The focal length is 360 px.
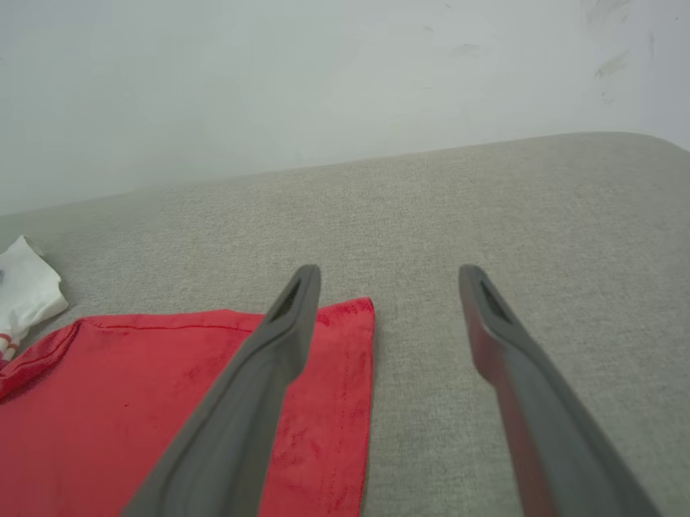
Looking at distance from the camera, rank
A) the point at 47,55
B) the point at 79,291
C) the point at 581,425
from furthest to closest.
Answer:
the point at 47,55, the point at 79,291, the point at 581,425

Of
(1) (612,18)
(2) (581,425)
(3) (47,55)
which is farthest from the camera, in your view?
(3) (47,55)

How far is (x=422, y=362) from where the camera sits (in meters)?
0.188

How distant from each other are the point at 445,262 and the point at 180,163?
0.517 metres

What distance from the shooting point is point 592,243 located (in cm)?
22.7

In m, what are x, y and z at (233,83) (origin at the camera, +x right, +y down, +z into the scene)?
(-0.157, -0.249, 0.511)

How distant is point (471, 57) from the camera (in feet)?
1.497

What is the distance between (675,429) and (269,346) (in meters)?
0.187

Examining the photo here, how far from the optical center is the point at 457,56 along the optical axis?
0.457 m

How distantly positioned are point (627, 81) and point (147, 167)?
0.755 m

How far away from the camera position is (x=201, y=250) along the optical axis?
0.310 meters

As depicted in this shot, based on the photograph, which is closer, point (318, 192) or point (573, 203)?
point (573, 203)

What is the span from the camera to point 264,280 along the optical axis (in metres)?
0.261

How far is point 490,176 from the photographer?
0.314 meters

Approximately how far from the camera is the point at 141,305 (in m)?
0.269

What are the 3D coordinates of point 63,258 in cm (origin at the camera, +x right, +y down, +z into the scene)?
(-25.8, 0.0, 34.6)

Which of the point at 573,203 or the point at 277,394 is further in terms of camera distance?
the point at 573,203

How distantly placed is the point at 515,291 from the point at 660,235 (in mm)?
122

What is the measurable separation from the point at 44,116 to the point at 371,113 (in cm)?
50.0

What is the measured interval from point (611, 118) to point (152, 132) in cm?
70.8

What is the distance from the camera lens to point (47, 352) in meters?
0.239

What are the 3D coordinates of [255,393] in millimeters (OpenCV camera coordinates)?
(-17, 26, 70)

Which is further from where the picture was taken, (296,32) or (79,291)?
(296,32)
